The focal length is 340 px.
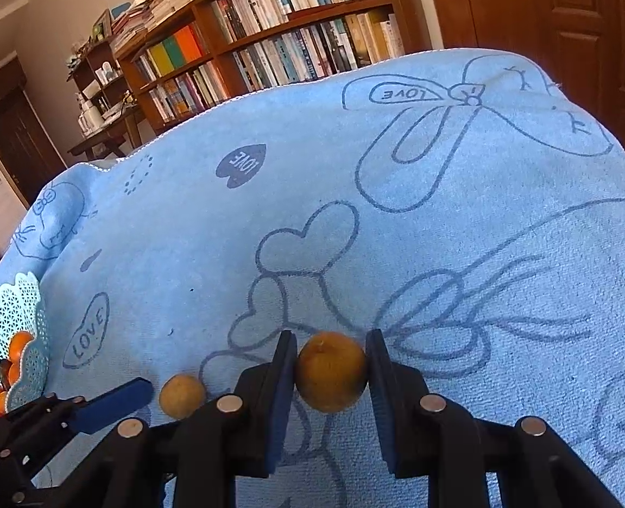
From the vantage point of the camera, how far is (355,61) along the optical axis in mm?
1030

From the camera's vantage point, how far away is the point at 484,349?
0.457 ft

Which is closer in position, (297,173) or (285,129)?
(297,173)

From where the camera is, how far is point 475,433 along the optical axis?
0.063 meters

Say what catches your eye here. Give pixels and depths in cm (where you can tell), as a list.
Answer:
- larger yellow-brown round fruit [332,372]: 10.7 cm
- bowl [14,325]

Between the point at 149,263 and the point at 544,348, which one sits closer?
the point at 544,348

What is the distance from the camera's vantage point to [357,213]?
0.748 ft

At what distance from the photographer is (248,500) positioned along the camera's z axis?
125 millimetres

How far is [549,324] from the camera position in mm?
131

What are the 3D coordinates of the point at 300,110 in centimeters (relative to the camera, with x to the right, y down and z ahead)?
(-1.6, -17.8, 38.8)

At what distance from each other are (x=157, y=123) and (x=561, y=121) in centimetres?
208.0

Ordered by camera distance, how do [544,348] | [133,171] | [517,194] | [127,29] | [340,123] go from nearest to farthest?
[544,348] → [517,194] → [340,123] → [133,171] → [127,29]

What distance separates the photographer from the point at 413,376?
3.62 inches

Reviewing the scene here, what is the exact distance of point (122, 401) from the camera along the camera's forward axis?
16.0 cm

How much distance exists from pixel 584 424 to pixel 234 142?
0.419 m

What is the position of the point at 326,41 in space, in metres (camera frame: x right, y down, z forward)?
(0.039, -0.758, 1.022)

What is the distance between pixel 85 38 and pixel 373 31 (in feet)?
8.149

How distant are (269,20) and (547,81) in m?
1.127
